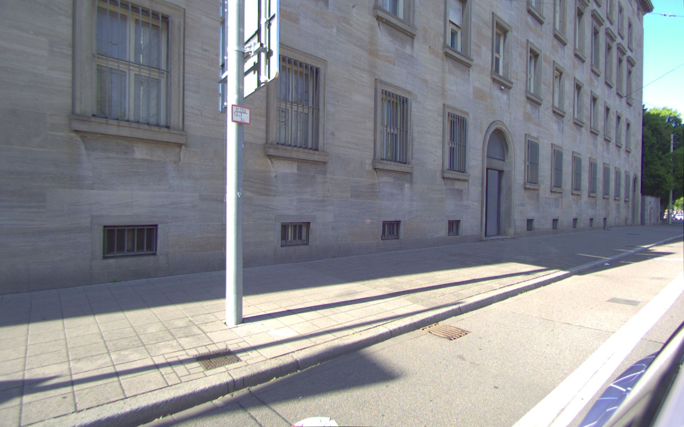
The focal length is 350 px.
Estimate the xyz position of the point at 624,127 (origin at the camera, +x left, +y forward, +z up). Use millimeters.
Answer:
(-22712, 27994, 6228)

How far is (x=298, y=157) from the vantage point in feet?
26.6

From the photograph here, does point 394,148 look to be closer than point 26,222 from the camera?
No

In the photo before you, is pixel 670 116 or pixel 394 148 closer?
pixel 394 148

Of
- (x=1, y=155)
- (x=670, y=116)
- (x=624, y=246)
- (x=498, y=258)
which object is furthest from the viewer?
(x=670, y=116)

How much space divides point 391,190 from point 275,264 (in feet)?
14.0

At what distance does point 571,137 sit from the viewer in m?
20.2

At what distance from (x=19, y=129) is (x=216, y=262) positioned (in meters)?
3.56

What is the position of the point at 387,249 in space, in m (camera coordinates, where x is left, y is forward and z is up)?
(-1.42, 10.15, -1.11)

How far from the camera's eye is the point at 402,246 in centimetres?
1062

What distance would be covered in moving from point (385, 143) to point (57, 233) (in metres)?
7.97

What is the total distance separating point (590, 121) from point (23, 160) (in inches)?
1070

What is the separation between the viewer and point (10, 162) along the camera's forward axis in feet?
16.5

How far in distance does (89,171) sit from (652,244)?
2001cm

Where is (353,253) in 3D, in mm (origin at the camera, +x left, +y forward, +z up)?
(-435, 9321, -1117)

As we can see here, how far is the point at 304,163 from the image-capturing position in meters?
8.30

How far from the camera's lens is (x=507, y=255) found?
10.2 m

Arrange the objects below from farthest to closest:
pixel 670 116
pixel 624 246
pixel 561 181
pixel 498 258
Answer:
1. pixel 670 116
2. pixel 561 181
3. pixel 624 246
4. pixel 498 258

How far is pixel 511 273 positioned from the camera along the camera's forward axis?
7752mm

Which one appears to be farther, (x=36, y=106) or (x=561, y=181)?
(x=561, y=181)

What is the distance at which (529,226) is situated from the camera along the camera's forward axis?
16.7 m

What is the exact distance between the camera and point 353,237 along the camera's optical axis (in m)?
9.35

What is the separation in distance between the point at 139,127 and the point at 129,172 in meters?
0.75
